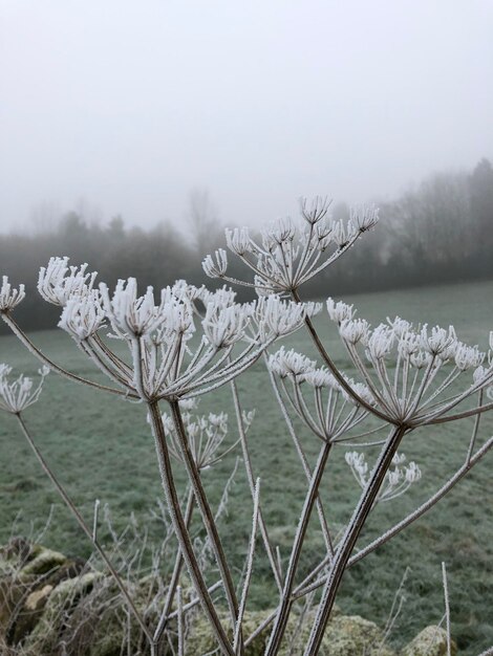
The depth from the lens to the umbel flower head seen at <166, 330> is 43.8 cm.
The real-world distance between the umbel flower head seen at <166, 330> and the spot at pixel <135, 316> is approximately 5.5 cm.
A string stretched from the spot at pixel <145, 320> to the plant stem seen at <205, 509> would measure 14.1 cm.
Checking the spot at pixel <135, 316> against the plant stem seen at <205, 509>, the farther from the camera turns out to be the plant stem seen at <205, 509>.
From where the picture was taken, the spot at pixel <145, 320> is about 38.5 cm away.
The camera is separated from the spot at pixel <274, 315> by 42.2 cm.
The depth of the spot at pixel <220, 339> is 40.9 cm.
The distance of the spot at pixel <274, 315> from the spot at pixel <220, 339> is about 3.2 cm.
